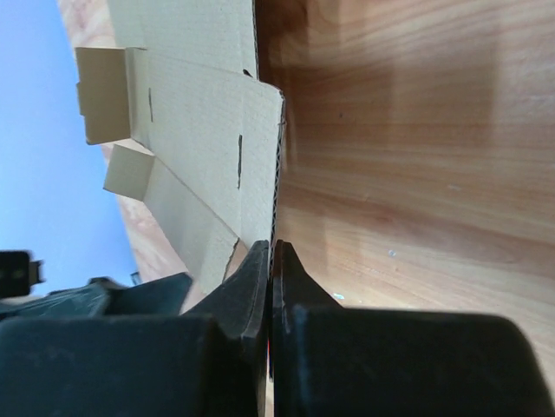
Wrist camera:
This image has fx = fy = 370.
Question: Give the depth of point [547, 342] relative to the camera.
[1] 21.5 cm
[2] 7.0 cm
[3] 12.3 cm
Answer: 3

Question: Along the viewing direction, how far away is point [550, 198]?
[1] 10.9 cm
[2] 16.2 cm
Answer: 1

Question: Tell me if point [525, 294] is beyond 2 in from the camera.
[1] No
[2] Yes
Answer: 2

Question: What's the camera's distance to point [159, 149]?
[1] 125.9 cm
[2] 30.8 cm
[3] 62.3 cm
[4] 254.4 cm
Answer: 2

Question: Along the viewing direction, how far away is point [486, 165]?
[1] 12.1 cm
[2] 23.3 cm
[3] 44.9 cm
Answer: 1

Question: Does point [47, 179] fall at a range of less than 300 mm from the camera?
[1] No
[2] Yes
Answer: 1

